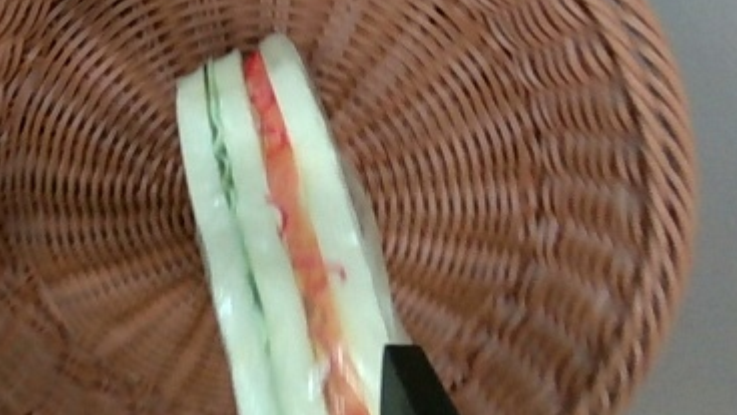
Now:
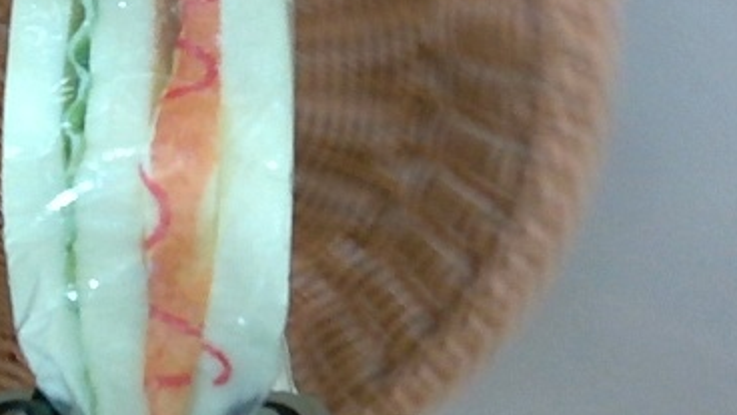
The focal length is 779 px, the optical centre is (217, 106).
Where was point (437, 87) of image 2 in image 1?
[549, 157]
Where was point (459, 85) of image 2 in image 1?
[567, 153]
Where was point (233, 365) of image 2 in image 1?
moved
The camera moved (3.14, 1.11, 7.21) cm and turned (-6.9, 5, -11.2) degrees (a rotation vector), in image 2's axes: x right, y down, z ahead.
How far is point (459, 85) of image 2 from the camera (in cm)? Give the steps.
In image 1: (567, 153)
Lens distortion: small
Without the rotation = (567, 153) rotated by (6.9, -5, 11.2) degrees = (481, 118)
Shift in y = 118 - 85 = 33 px
Pixels from centre = 118 - 106 = 12 px
Depth = (focal length × move down - pixels from centre × move ahead) / shift = (779 × 1.11 - 12 × 7.21) / 33 = (864.69 - 86.52) / 33 = 778.17 / 33 = 23.6 cm
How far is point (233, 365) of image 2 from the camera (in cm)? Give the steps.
In image 1: it moved, so can't triangulate
Depth ≈ 12.0 cm
